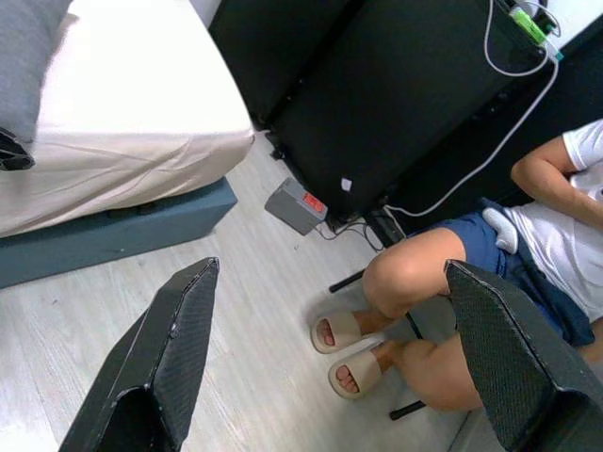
For the grey box at pixel (292, 202), the width is 17.1 centimeters.
For the small white controller at pixel (507, 240) versus the grey box at pixel (292, 202), closer to the camera is the small white controller.
The physical width of the slipper at pixel (342, 322) comes out to 9.8 centimeters.
The slipper at pixel (342, 322) and the small white controller at pixel (507, 240) sit about 48.4 centimeters from each other.
The length of the slipper at pixel (342, 322) is about 13.7 centimeters.
